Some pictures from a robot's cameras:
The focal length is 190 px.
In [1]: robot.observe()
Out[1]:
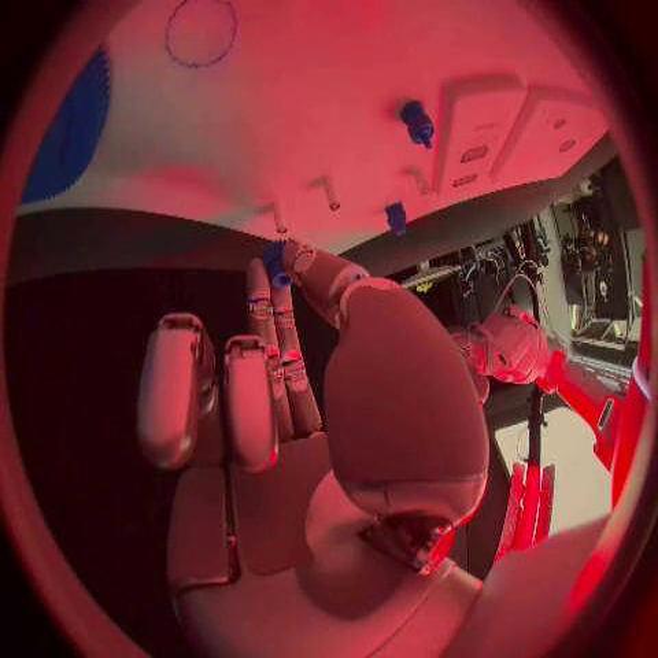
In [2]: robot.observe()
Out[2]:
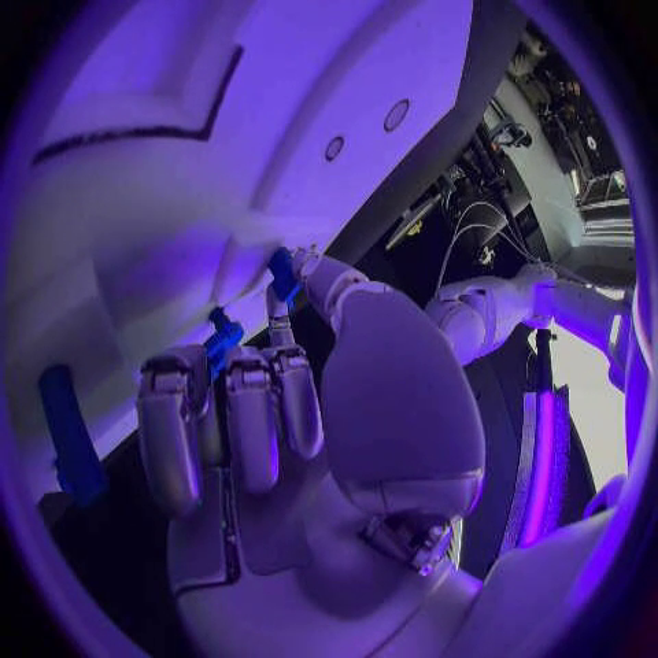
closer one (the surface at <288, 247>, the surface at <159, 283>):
surface at <159, 283>
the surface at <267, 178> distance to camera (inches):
2.9
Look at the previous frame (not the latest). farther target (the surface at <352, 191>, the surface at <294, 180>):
surface at <352, 191>
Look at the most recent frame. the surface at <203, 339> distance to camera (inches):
6.0
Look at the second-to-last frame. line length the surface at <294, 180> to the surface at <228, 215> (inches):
2.1
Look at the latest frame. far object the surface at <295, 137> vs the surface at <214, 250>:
surface at <214, 250>
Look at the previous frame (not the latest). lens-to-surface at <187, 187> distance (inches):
3.0
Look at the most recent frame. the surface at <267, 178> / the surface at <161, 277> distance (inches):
2.4
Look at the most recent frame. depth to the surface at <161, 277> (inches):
2.5
